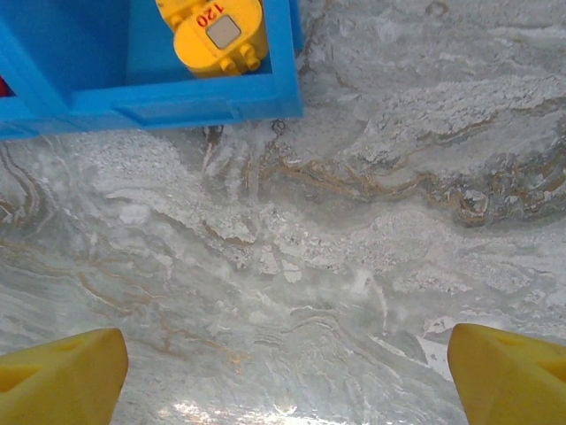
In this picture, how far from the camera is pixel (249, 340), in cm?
About 23.3cm from the camera.
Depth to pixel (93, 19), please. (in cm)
About 22.9cm from the camera.
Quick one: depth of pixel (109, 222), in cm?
About 25.8cm from the camera.
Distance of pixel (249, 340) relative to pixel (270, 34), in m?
About 0.185m, straight-line.
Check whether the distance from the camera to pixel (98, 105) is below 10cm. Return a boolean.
False
